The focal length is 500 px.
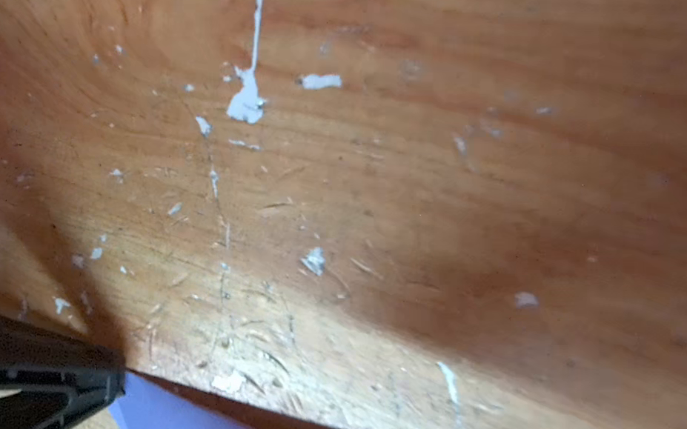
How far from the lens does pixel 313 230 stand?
0.440ft

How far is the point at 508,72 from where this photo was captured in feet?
0.398

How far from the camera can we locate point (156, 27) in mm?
136

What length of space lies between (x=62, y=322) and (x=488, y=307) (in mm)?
133

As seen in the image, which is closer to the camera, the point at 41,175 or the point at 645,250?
the point at 645,250

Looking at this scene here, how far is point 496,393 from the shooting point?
0.130m

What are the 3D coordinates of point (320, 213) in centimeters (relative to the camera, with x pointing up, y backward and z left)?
(0.0, -13.3, 0.7)

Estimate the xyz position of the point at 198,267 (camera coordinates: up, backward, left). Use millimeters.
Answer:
(-14, -142, 44)

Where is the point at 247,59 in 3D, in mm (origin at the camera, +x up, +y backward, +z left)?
(39, -133, 27)

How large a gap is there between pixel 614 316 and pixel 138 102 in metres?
0.131

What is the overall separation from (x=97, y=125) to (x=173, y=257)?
0.045 meters

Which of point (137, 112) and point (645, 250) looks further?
point (137, 112)

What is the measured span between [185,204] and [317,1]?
0.063m

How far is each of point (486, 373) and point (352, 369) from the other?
33 mm

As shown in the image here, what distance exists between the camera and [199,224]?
0.461 ft

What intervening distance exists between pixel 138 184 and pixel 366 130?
0.070 m

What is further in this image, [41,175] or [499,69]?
[41,175]

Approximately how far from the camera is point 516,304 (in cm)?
12.7

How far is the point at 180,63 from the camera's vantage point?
136mm

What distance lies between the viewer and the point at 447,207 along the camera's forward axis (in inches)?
5.00

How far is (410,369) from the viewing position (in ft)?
0.437
